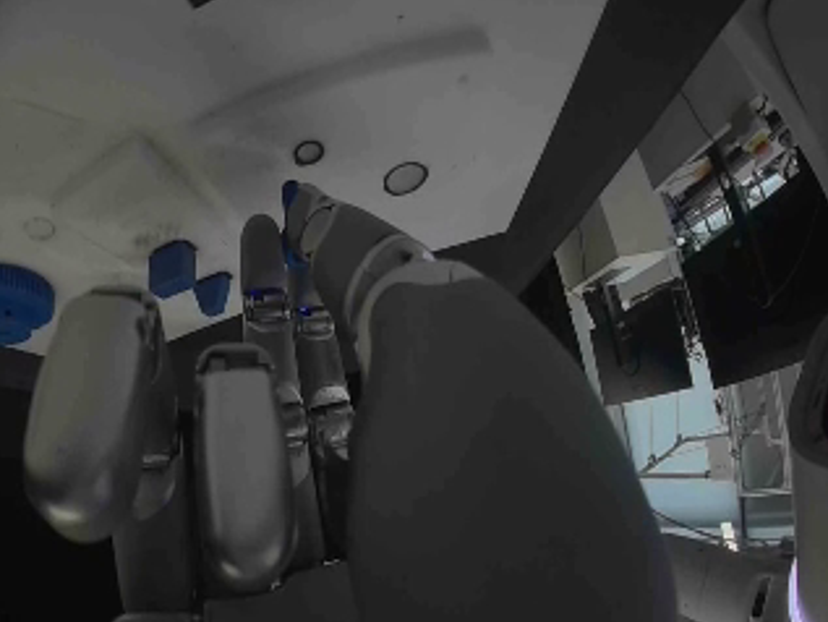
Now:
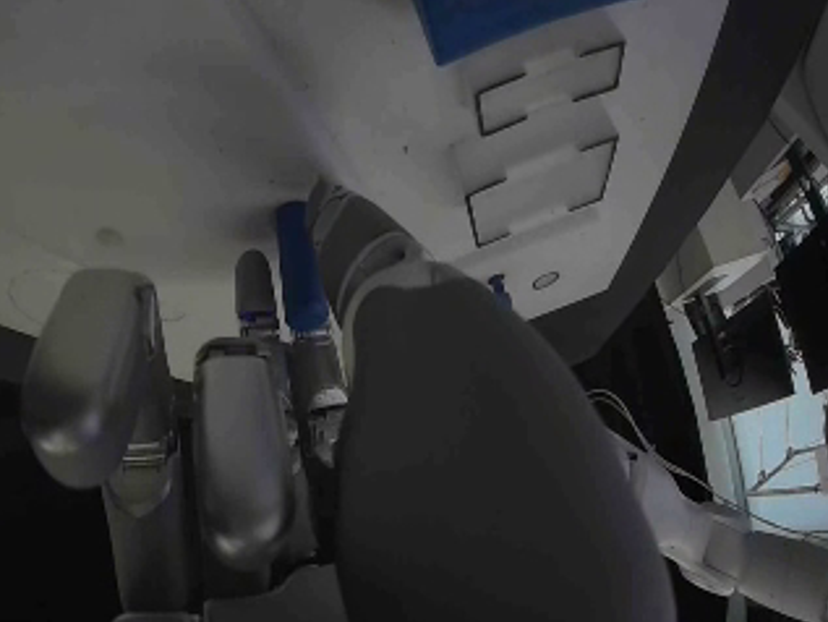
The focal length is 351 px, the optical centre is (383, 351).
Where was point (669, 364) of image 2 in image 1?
[567, 348]
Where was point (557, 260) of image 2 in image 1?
[422, 138]
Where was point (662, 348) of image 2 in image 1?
[560, 332]
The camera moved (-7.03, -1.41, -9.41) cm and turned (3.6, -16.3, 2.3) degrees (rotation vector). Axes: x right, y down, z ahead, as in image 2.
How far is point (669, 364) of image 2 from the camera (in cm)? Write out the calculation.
In image 1: (567, 348)
Lens distortion: too large to triangulate
Estimated depth ≈ 113.2 cm
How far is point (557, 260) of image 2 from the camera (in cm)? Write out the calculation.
In image 1: (422, 138)
Lens distortion: too large to triangulate
Estimated depth ≈ 22.8 cm
